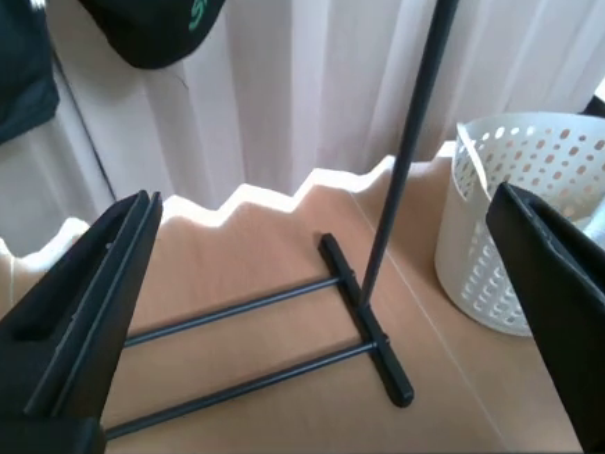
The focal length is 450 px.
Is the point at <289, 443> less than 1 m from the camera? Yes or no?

yes

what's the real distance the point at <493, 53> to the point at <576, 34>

about 244 mm

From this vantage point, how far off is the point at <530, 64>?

about 1146 mm

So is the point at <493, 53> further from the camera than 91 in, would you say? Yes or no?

no

